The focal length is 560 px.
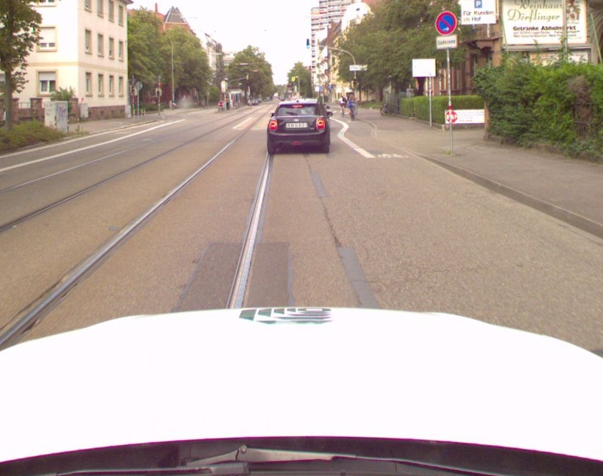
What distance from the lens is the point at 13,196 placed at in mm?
9206

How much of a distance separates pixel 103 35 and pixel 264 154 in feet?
103

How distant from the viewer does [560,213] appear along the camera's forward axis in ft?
25.0

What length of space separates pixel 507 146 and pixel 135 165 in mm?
9771

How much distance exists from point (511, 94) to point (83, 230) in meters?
11.9

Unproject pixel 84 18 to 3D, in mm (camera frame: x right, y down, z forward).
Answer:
(-15123, -14821, 36193)

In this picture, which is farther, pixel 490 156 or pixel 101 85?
pixel 101 85

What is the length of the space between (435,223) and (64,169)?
903cm

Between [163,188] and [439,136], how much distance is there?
13.0 metres

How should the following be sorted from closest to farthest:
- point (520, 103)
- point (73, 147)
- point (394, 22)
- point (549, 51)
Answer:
point (520, 103), point (549, 51), point (73, 147), point (394, 22)

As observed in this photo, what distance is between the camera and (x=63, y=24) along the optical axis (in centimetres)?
3493

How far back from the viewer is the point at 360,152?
15.7 metres

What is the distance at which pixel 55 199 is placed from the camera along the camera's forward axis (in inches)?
346

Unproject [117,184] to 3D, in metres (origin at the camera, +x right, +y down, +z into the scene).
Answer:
(-3.39, -0.97, 10.27)

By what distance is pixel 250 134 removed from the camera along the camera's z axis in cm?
2393

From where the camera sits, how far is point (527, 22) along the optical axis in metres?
16.0

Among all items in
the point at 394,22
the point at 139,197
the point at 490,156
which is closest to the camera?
the point at 139,197

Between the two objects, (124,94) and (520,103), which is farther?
(124,94)

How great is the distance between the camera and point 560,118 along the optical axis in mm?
12695

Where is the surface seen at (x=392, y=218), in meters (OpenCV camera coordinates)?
(1.14, -0.27, 7.28)

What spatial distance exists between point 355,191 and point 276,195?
1276mm

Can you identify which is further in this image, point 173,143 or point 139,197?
point 173,143

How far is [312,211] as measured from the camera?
7.72 metres
